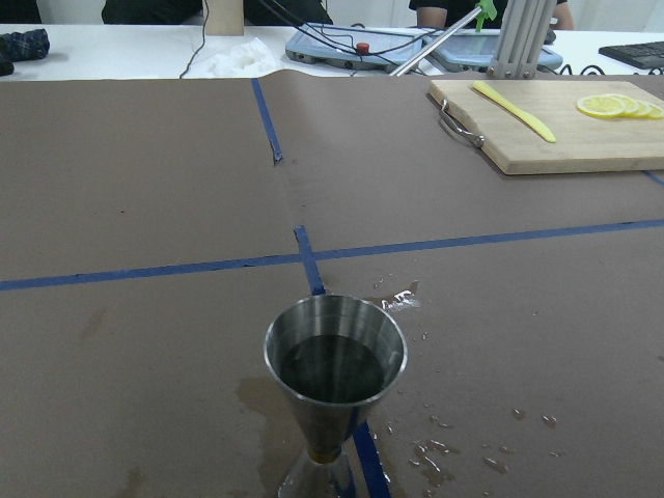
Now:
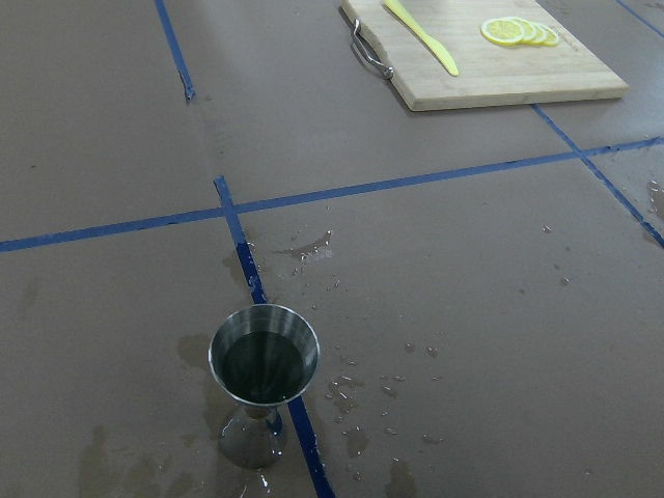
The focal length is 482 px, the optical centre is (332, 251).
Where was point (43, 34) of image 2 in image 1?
[152, 114]
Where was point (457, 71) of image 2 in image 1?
[554, 138]
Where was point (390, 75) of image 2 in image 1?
[481, 143]
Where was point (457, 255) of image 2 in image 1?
[571, 314]
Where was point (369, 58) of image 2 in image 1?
[458, 130]
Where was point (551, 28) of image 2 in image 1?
[655, 104]
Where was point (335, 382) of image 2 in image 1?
[423, 447]
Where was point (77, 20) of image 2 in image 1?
[184, 104]
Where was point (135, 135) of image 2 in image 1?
[221, 189]
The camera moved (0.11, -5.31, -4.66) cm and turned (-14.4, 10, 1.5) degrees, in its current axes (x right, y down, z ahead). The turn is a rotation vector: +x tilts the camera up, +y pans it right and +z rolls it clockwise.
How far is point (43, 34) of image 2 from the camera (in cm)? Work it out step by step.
Match in image 1: (152, 114)
Lens distortion: small
Without the rotation = (152, 114) rotated by (14.4, -10, -1.5) degrees = (12, -45)
Parallax in y = -45 - 34 = -79 px
Pixels from centre = -45 - 251 = -296 px
Depth = (focal length × move down - pixels from centre × move ahead) / parallax = (482 × (-5.31) - (-296) × (-4.66)) / (-79) = (-2559.42 - 1379.36) / (-79) = -3938.78 / (-79) = 49.9 cm
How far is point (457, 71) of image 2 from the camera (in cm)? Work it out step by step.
Match in image 1: (554, 138)
Lens distortion: small
Without the rotation = (554, 138) rotated by (14.4, -10, -1.5) degrees = (469, 6)
Parallax in y = 6 - 71 = -65 px
Pixels from centre = 6 - 251 = -245 px
Depth = (focal length × move down - pixels from centre × move ahead) / parallax = (482 × (-5.31) - (-245) × (-4.66)) / (-65) = (-2559.42 - 1141.7) / (-65) = -3701.12 / (-65) = 56.9 cm
